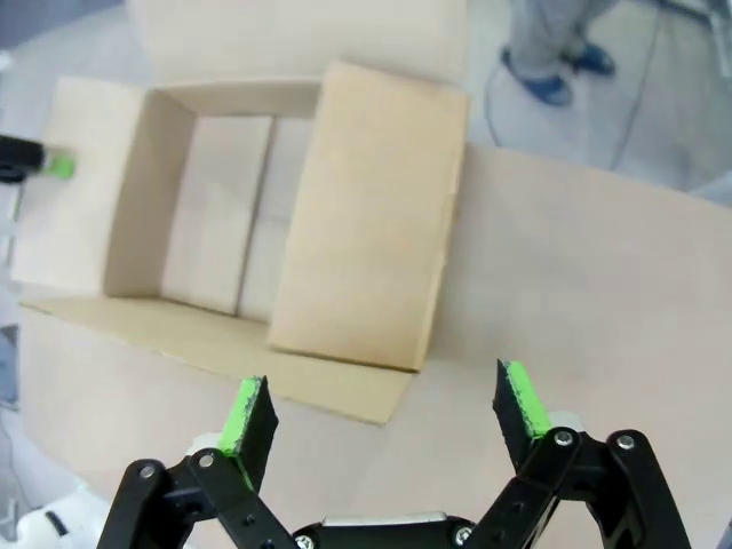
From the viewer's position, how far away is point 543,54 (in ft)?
3.422

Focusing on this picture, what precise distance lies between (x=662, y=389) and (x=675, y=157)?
116.8cm

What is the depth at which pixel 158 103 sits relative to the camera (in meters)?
0.412

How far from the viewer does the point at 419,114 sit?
315 mm

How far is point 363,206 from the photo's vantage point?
0.313m

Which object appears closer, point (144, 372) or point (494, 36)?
point (144, 372)

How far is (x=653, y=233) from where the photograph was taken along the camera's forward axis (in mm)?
379

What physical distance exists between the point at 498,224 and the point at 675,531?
1.254 ft

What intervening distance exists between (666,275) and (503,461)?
0.272 meters

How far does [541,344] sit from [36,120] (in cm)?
270.1

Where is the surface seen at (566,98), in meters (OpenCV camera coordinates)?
(0.669, -0.617, 1.190)

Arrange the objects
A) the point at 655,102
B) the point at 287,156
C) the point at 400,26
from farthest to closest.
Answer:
the point at 655,102
the point at 287,156
the point at 400,26

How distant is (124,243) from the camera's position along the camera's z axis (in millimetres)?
420

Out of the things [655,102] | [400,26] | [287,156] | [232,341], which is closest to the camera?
[400,26]

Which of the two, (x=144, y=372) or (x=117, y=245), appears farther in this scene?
(x=144, y=372)

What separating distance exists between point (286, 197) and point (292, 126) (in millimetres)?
89

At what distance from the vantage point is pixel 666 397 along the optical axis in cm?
36.7

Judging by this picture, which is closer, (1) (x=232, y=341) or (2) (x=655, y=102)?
(1) (x=232, y=341)

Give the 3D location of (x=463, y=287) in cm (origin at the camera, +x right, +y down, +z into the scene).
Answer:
(10.1, 0.4, 42.5)

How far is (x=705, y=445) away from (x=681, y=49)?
1.540 m

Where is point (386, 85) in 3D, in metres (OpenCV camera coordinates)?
(0.016, -0.161, 0.313)

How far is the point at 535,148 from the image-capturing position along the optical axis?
3.986 ft

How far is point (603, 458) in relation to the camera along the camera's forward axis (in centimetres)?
9.7
